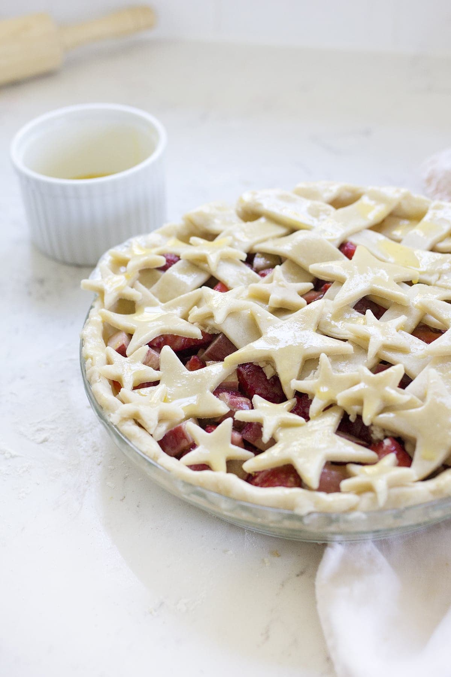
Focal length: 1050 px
[request] Does a 6 cm opening suffice to grasp the white ceramic ramekin across its width? (yes/no)
[reply] no
[request] From the image, estimate how long the star-shaped dough cutout near [310, 449] really is. Measure in cm. Digits only.
[reply] 5.8
[request] Camera distance of the star-shaped dough cutout near [310, 449], in cm? Digits only.
[reply] 46.2
[request] the depth at the white ceramic ramekin, in cm? Digits only.
[reply] 60.3
[request] Could you work out the distance between the white ceramic ramekin near [90, 199] and the star-shaped dough cutout near [310, 449], in cm? Digits only.
[reply] 22.3
